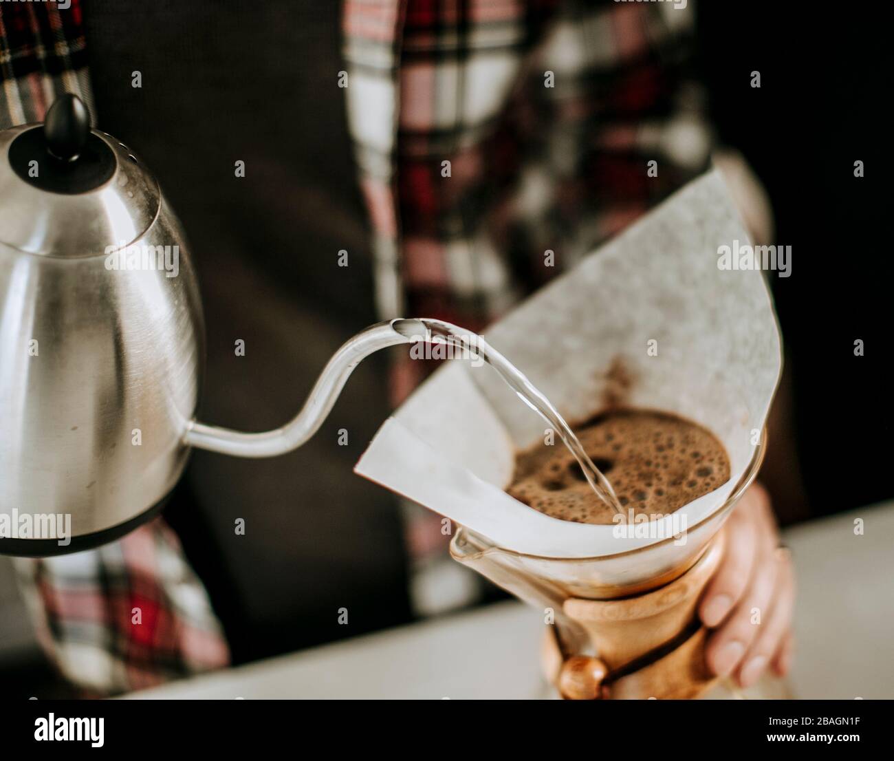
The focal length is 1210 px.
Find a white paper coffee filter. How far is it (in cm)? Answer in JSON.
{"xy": [595, 365], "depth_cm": 49.7}
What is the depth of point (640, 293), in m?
0.49
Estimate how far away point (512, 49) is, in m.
0.66
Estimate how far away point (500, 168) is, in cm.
70.1
